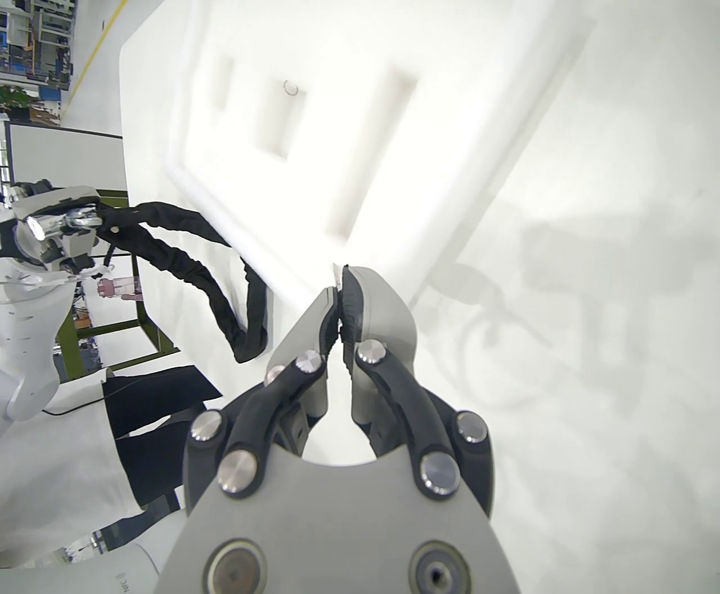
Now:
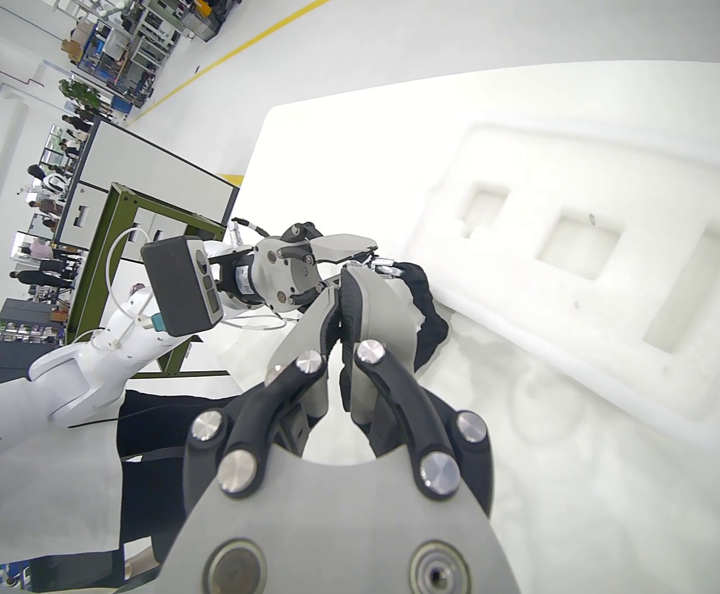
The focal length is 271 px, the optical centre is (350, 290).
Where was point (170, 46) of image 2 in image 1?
[72, 9]
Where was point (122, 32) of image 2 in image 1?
[19, 14]
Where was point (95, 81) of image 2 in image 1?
[15, 78]
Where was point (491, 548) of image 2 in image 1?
on the gripper
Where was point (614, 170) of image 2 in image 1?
out of view
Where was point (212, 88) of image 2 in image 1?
[123, 40]
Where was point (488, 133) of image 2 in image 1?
out of view
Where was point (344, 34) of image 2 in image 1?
out of view
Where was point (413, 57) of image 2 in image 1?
out of view
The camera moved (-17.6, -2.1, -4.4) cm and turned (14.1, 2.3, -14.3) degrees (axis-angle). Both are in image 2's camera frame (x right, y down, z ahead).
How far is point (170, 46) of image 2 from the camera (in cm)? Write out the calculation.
In image 1: (72, 9)
Lens distortion: too large to triangulate
Depth ≈ 454.9 cm
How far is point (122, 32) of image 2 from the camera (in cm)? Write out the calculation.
In image 1: (19, 14)
Lens distortion: too large to triangulate
Depth ≈ 386.4 cm
